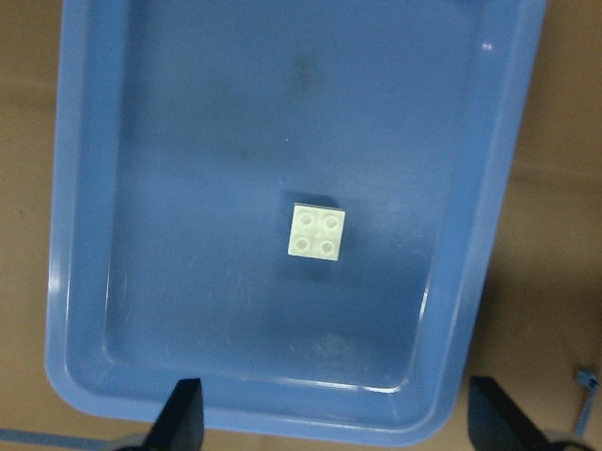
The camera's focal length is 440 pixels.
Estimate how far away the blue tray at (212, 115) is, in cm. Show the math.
Physical size ≈ 26.4 cm
Edge pixels: (53, 199), (494, 224)
Apparent size = √((494 − 53)² + (224 − 199)²) = 442 px
Distance = focal length × physical size / apparent size = 440 × 26.4 / 442 = 26.3 cm
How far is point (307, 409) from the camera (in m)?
0.295
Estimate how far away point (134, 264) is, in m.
0.295
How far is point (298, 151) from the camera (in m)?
0.287
